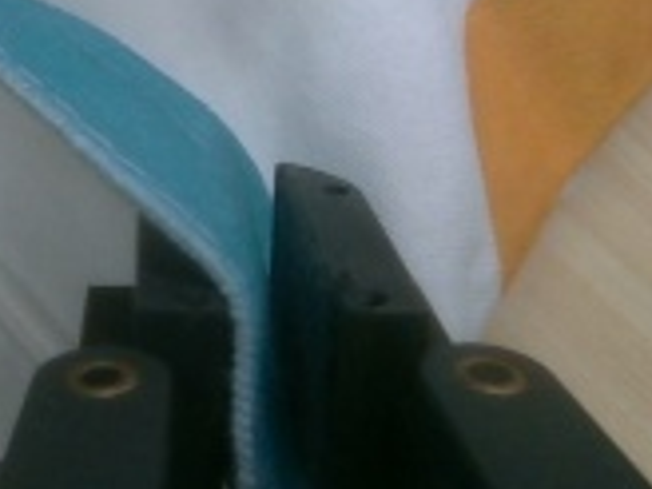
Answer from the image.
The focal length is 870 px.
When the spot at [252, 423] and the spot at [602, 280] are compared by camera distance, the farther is the spot at [602, 280].
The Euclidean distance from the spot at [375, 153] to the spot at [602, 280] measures 58 millimeters.
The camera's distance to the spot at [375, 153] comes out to 161 millimeters.
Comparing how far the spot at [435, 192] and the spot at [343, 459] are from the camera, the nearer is the spot at [343, 459].
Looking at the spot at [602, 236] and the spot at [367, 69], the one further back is the spot at [602, 236].
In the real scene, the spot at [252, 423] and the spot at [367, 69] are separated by 98 millimeters, point to point.
